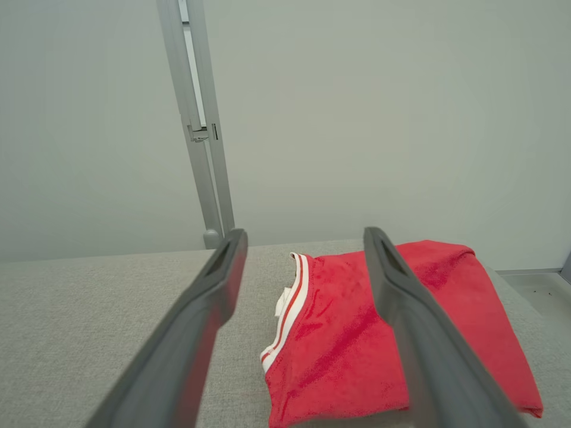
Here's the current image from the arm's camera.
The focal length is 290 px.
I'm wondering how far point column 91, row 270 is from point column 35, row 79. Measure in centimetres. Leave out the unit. 43.9
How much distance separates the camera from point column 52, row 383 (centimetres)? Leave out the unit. 26.8
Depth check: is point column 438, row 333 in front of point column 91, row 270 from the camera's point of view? yes
